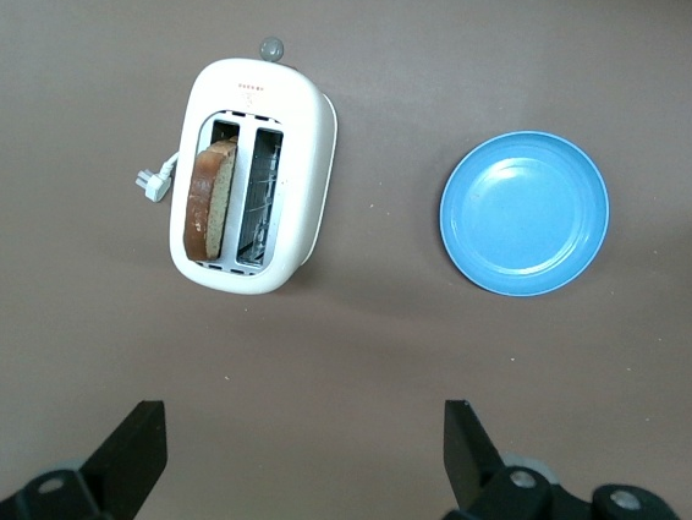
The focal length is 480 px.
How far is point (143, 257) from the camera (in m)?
0.629
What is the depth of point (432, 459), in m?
0.637
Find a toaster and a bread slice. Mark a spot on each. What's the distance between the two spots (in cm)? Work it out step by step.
Toaster: pixel (263, 103), depth ≈ 43.0 cm
Bread slice: pixel (214, 165), depth ≈ 39.2 cm
Offset across the image ≈ 7.1 cm
Depth offset = 43.0 - 39.2 = 3.8 cm
Distance = √(offset across the image² + depth offset²) = √(7.1² + 3.8²) = 8.1 cm
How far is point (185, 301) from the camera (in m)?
0.633
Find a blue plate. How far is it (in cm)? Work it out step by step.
Location: (523, 201)
Opposite edges: (440, 213), (608, 213)
Size in the image = 608 - 440 = 168 px
Actual size ≈ 19.7 cm
Distance = focal length · actual size / size in the image = 480 · 19.7 / 168 = 56.3 cm
